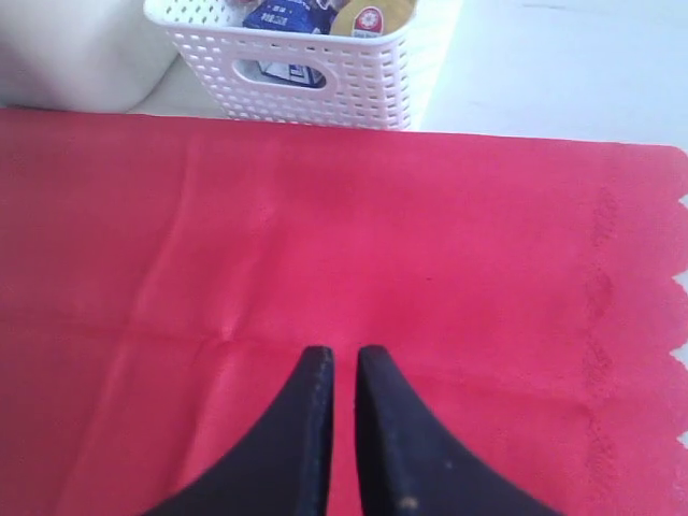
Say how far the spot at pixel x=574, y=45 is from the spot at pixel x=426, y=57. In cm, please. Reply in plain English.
It comes to 10.5 centimeters.
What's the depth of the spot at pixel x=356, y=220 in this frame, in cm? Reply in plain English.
That's 28.8 centimeters.
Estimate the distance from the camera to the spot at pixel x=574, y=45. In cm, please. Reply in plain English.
32.8 centimeters.
